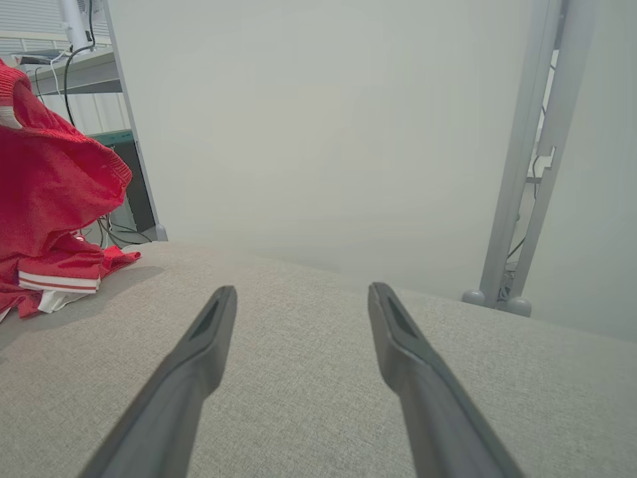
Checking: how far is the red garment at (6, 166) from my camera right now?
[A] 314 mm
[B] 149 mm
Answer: A
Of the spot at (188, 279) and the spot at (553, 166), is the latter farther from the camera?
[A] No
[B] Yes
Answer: B
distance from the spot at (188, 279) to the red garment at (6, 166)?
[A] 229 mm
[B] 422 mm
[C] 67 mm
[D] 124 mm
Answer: A
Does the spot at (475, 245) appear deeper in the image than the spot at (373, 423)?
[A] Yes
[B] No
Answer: A
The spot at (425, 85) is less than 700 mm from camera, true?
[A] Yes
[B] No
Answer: A
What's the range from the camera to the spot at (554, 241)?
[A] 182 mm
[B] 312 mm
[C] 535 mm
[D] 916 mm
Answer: C
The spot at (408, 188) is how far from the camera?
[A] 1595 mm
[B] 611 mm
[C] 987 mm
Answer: B
